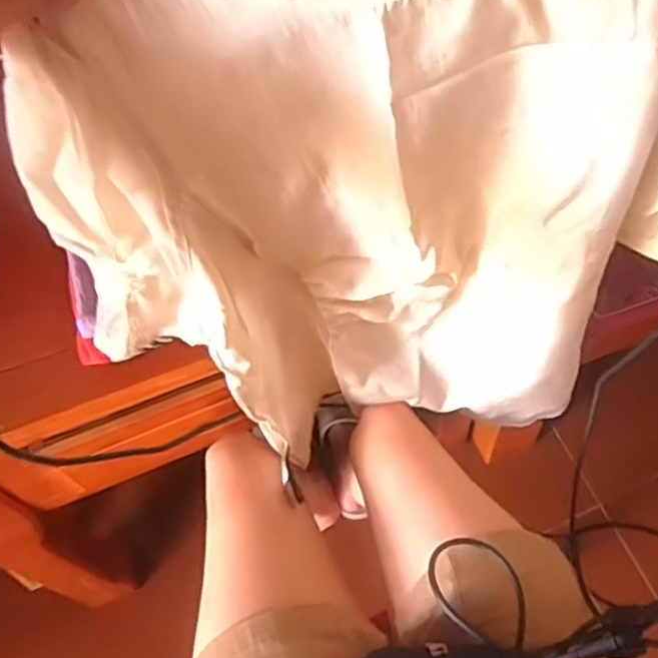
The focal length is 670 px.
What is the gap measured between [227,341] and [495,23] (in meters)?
0.282

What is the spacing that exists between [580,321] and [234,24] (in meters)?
0.374

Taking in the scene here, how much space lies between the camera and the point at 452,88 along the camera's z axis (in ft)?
1.255

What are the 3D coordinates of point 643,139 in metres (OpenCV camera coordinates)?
(0.197, -0.119, 0.389)

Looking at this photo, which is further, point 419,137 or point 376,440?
point 376,440

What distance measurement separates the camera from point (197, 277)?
46.0cm

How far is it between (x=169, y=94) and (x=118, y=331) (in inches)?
10.63

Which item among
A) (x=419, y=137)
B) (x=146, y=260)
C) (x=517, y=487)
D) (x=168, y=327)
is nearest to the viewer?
(x=419, y=137)

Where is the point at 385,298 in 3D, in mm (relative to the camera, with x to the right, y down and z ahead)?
(51, -28, 585)

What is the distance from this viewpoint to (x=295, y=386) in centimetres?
67.3

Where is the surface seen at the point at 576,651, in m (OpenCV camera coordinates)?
(0.171, 0.219, 0.461)

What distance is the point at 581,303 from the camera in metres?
0.526

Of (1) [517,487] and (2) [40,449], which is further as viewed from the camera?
(1) [517,487]

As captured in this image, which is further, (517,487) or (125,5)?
(517,487)

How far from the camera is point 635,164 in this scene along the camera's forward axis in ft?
1.323

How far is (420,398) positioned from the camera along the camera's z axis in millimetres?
692

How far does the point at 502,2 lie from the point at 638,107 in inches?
4.46

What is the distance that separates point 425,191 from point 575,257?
12.4cm

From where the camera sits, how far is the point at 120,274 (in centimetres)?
52.6

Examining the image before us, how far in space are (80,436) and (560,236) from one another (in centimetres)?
51.0

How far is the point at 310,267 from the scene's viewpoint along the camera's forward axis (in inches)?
21.61

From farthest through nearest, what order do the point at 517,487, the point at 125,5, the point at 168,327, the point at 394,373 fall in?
1. the point at 517,487
2. the point at 394,373
3. the point at 168,327
4. the point at 125,5

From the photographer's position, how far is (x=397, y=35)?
340 mm
